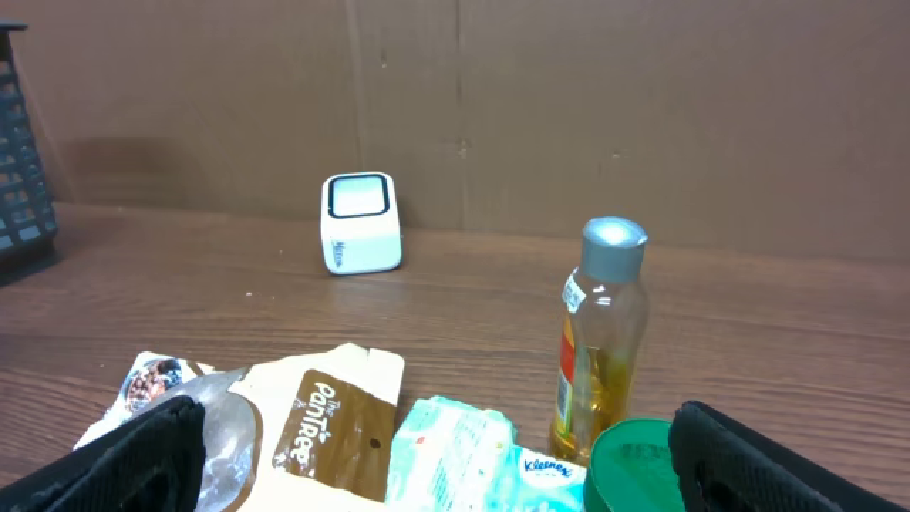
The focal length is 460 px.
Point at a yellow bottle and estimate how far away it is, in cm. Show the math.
Pixel: (605, 297)
Opposite edges: (562, 338), (638, 345)
Size in the image = √((638 − 562)² + (345 − 338)²) = 76 px
True size ≈ 4.1 cm
Distance from the camera = focal length × true size ÷ size in the image = 460 × 4.1 ÷ 76 = 24.8 cm
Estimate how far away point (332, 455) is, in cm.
26.2
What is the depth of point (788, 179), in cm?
51.9
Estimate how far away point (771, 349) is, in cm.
39.7
